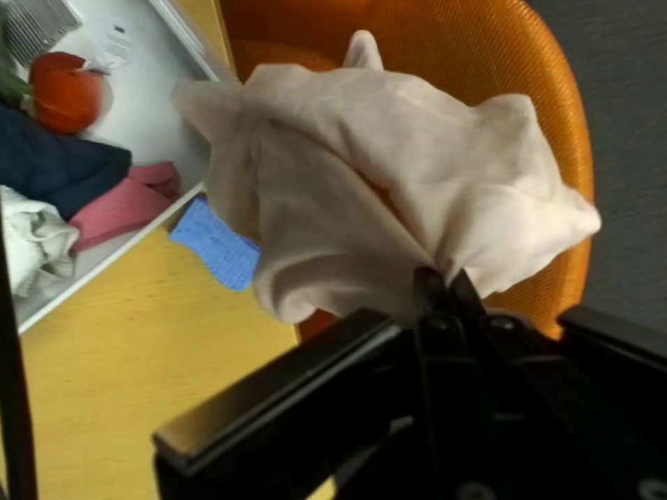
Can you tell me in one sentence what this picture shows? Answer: A black gripper holds a pale cream cloth over an orange chair or container, next to a wooden surface with a white tray of fabrics and a red vegetable-like item.
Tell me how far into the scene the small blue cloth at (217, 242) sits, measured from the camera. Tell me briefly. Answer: Measured from the camera, the small blue cloth at (217, 242) is 0.592 m away.
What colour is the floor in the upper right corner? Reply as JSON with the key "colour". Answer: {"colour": "dark grey"}
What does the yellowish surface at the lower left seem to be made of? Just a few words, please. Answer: Light-coloured wood
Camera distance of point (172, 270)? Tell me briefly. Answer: The distance between the lens and point (172, 270) is 0.630 m.
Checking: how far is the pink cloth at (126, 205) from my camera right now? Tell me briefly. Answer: The pink cloth at (126, 205) lies at roughly 0.557 m from the camera.
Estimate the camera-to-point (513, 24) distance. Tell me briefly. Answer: The z-distance from the camera to point (513, 24) is 0.511 m.
